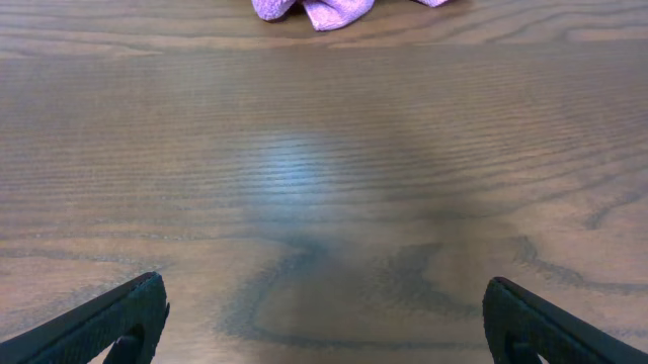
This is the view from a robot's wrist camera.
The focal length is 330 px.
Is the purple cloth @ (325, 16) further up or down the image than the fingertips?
up
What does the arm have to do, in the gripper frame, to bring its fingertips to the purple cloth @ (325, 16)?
0.2 cm to the right; 8.3 cm up; 25.2 cm forward
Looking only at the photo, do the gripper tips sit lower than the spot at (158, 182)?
yes
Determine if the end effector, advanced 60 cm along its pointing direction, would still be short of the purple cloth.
no
